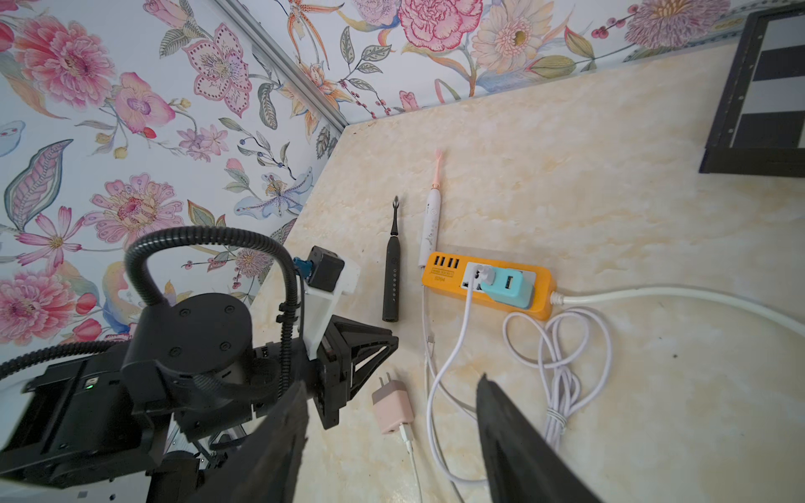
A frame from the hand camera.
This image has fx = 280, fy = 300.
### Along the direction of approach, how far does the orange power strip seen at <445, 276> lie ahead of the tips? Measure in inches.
Something like 10.0 in.

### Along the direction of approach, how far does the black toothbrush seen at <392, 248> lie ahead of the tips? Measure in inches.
Something like 13.8 in.

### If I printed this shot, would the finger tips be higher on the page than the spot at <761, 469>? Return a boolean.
True.

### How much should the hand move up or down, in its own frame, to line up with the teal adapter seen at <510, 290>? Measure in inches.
The TCP, moving up or down in the gripper's frame to center on the teal adapter seen at <510, 290>, needs to go 2.9 in down.

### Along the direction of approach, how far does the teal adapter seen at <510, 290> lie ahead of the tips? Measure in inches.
Something like 6.5 in.

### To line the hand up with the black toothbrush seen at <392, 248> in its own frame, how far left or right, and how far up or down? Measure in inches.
The in-plane displacement from the gripper axis to the black toothbrush seen at <392, 248> amounts to 0.2 in left and 5.1 in down.

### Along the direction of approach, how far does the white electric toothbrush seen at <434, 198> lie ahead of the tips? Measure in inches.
Something like 15.1 in.

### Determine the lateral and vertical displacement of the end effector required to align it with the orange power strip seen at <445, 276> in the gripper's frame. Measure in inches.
In the gripper's own frame, pointing the fingers straight at the orange power strip seen at <445, 276> calls for a shift of 2.6 in right and 4.7 in down.

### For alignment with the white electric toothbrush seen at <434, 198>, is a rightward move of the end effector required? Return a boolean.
true

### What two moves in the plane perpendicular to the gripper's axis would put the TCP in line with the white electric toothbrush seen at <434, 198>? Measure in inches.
Move the gripper 2.5 in right and 2.3 in down.

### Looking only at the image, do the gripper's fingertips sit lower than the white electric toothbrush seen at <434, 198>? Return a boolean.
True.

